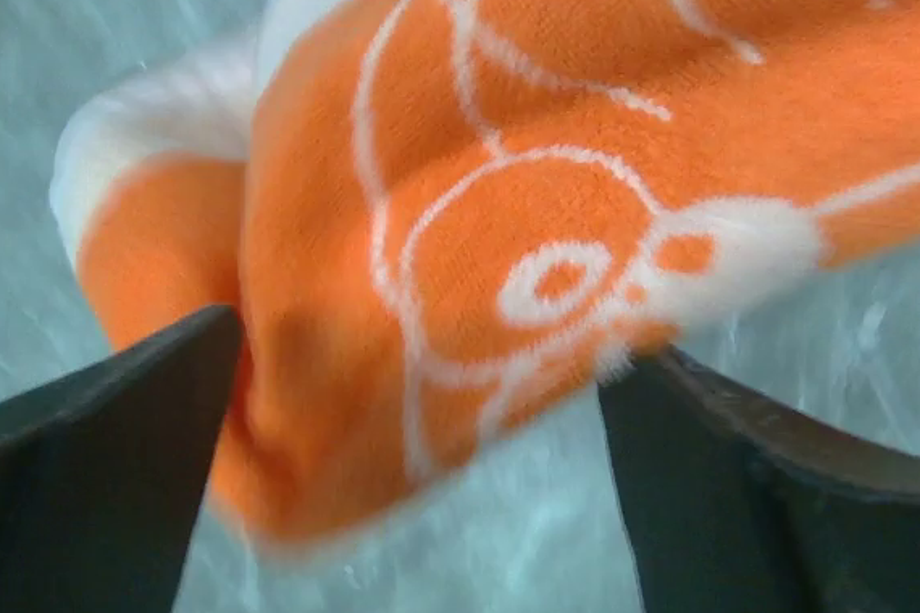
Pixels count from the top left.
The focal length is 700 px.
Prompt: Does the orange towel @ (x=599, y=139) lie left or right of the jaws?
[a] right
[b] left
Response: [a] right

Prompt: I need the approach-axis distance from the fingertips to the orange towel @ (x=599, y=139).
Response: 1.0 centimetres

